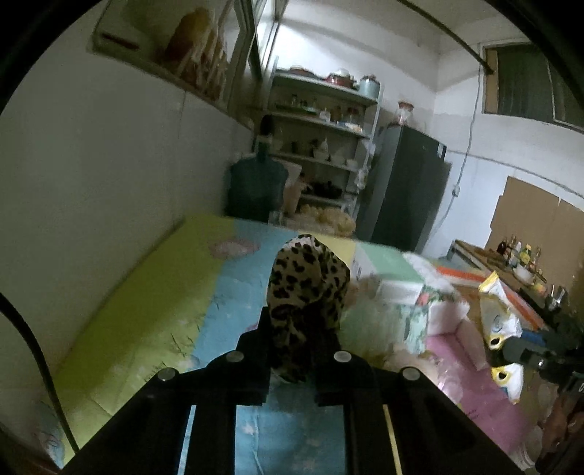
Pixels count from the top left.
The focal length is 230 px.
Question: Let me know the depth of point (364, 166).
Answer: about 183.9 centimeters

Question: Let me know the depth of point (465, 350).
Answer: about 20.8 centimeters

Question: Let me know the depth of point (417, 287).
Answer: about 22.7 centimeters

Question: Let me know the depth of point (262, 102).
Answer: about 169.3 centimeters

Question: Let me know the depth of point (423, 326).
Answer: about 20.1 centimeters

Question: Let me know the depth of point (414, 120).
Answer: about 195.9 centimeters

